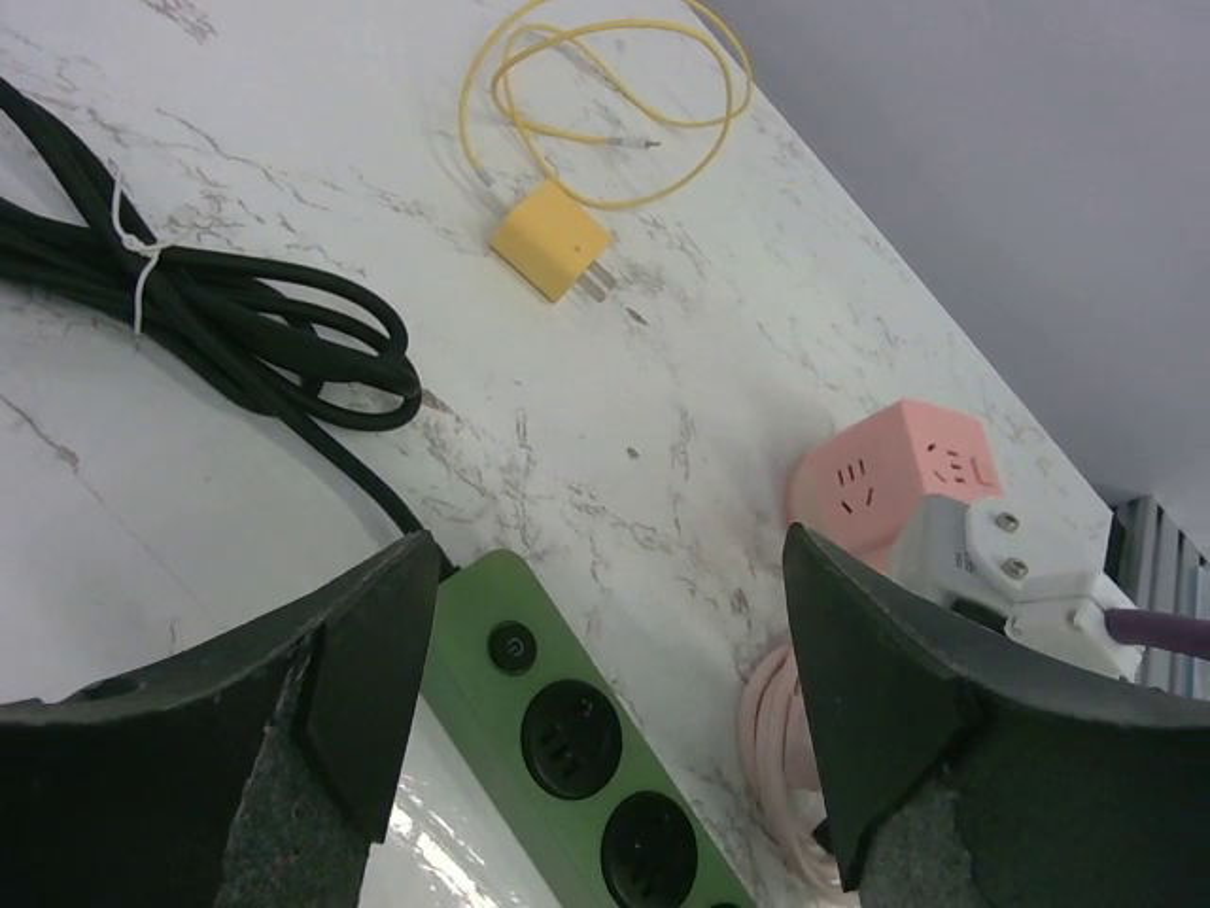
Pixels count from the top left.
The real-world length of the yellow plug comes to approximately six centimetres.
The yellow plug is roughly four centimetres across.
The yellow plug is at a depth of thirty-three centimetres.
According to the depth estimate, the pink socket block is thirty-three centimetres from the camera.
